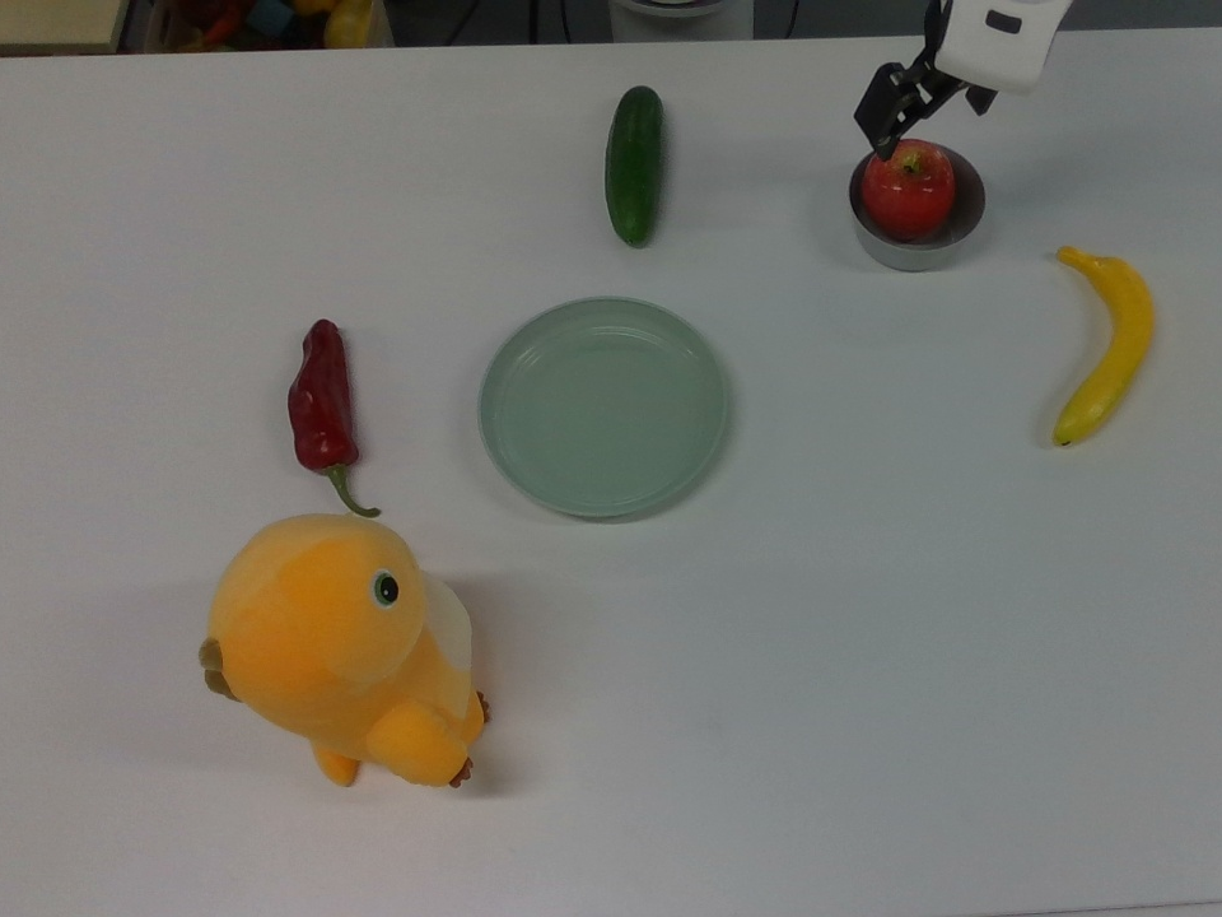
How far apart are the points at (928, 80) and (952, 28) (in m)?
0.108
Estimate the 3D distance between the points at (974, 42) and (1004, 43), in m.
0.019
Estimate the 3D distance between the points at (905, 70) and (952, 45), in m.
0.104
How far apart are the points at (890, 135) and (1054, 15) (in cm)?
18.4
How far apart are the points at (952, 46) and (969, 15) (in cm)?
2.0
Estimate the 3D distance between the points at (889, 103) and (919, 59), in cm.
3.8
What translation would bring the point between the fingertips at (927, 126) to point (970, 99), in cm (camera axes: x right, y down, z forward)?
3.6, -2.4, 1.0
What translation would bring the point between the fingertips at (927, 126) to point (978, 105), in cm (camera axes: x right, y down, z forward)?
4.1, -1.8, 0.5
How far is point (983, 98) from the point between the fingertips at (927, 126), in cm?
4.8
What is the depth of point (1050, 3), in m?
0.683
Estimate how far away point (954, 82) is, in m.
0.797
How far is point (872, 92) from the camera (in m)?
0.797
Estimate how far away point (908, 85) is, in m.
0.778
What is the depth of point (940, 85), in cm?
80.2
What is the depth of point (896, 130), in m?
0.830
